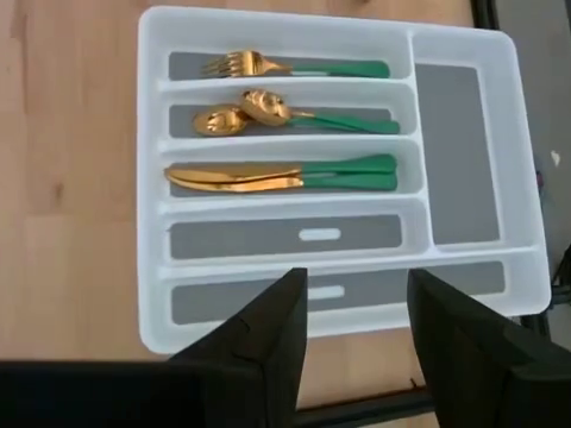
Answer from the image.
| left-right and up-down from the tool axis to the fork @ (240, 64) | 3.6 inches left, 2.5 inches up |
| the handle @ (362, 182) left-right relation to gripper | right |
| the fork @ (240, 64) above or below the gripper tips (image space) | above |
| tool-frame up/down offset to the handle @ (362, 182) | 2.0 inches down |
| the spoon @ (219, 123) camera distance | 14.9 inches |
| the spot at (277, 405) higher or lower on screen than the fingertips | lower |
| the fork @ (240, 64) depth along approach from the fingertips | 12.2 inches |
